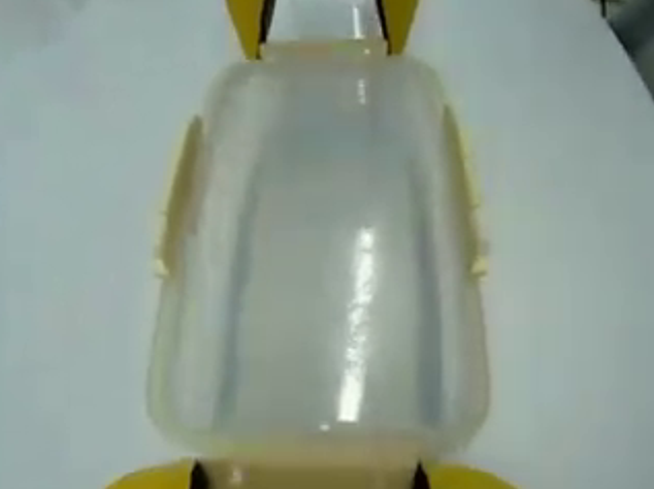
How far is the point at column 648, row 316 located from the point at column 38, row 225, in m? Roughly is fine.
Close to 0.42 meters.
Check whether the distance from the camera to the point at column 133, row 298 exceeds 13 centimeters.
Yes
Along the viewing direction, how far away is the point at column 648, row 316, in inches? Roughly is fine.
The depth is 8 inches.
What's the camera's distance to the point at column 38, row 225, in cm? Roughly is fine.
Its depth is about 28 centimeters.
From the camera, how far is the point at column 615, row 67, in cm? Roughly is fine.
Somewhere near 31 centimeters.
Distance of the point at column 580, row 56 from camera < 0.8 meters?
Yes
